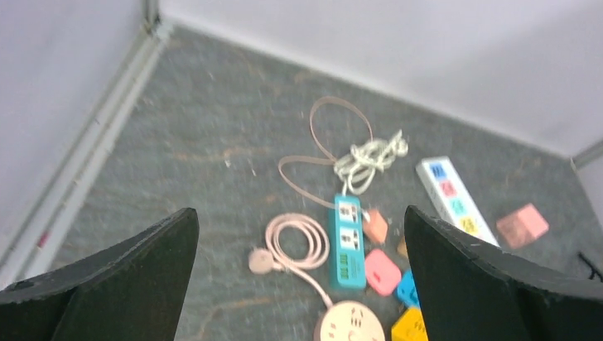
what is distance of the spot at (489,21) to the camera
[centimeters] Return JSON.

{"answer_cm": 72.9}

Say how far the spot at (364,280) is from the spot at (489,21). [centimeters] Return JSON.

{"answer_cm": 58.6}

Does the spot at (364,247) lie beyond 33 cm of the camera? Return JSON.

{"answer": true}

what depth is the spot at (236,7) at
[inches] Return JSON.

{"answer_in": 30.1}

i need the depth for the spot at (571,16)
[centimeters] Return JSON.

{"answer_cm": 70.3}

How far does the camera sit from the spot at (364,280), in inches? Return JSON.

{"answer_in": 21.7}

